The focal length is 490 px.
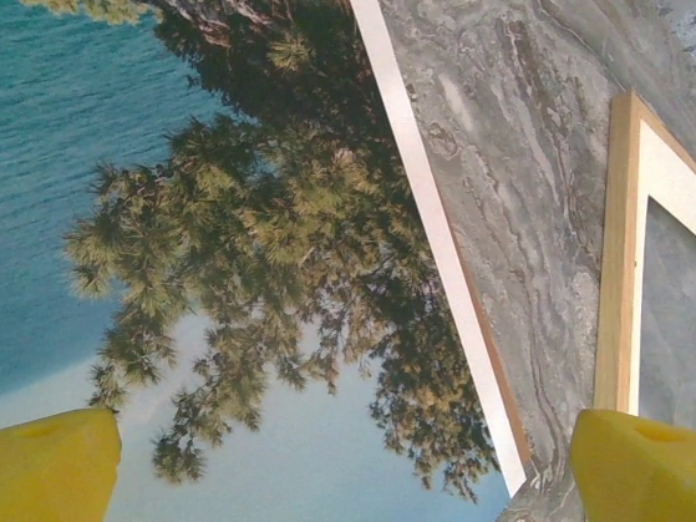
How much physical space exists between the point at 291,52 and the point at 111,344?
0.124m

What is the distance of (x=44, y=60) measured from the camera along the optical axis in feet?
0.441

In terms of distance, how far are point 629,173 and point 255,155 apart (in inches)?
11.18

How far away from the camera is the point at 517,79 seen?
0.289m

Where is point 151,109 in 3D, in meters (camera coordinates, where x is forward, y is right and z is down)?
(0.152, -0.062, -0.048)

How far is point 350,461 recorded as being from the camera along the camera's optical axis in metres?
0.185

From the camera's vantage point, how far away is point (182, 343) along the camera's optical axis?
151 mm

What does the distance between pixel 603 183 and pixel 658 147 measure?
0.242 ft

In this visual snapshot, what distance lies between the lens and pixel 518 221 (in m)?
0.274

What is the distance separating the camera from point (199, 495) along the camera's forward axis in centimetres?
15.0

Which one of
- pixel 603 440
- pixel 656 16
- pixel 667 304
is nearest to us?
pixel 603 440

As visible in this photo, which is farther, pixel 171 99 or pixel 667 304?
pixel 667 304

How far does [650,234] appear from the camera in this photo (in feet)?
1.259

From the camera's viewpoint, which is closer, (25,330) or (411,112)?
(25,330)

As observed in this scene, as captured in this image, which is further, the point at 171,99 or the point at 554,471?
the point at 554,471

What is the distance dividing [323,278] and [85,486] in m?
0.114

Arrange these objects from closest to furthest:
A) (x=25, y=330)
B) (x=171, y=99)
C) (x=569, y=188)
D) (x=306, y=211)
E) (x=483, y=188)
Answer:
(x=25, y=330)
(x=171, y=99)
(x=306, y=211)
(x=483, y=188)
(x=569, y=188)

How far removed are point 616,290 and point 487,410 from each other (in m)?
0.144

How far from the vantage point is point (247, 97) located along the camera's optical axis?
174 mm

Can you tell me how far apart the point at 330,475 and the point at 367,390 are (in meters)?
0.034

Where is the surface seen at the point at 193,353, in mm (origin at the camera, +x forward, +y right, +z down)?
(153, -49, 29)

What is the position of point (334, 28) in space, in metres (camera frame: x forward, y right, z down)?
(0.202, -0.006, -0.098)

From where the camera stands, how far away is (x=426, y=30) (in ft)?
0.795
